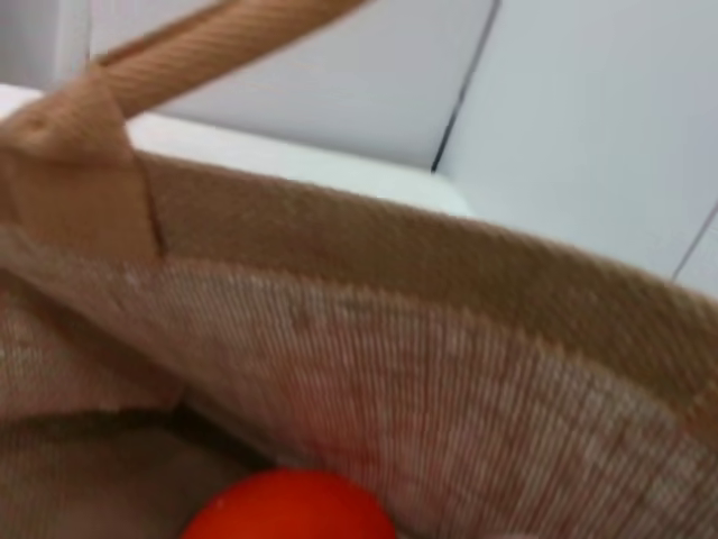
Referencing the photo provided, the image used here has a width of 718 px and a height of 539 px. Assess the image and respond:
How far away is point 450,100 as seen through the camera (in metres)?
0.787

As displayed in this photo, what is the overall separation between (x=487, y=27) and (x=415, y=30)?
0.267 feet

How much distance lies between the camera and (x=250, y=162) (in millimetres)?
670

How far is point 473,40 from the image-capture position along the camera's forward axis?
0.755 meters

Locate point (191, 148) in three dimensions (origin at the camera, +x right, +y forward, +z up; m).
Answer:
(-0.168, 0.652, 0.117)

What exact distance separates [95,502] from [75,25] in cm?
54.5

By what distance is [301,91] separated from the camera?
74.5cm

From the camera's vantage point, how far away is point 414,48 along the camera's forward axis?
747 mm

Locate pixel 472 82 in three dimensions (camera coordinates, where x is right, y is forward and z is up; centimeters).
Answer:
(12.1, 77.8, 21.5)

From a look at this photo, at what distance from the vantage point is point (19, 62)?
0.735 m

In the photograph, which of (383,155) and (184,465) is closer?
(184,465)

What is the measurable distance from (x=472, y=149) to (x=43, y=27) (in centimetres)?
46.2

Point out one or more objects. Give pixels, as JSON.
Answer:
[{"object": "bag", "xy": [450, 370]}, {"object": "orange", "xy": [288, 504]}]

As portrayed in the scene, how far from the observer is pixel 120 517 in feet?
0.896

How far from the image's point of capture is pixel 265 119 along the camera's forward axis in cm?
75.4

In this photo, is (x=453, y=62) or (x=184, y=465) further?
(x=453, y=62)

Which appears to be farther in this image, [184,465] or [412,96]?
[412,96]

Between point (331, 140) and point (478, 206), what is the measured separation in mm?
187
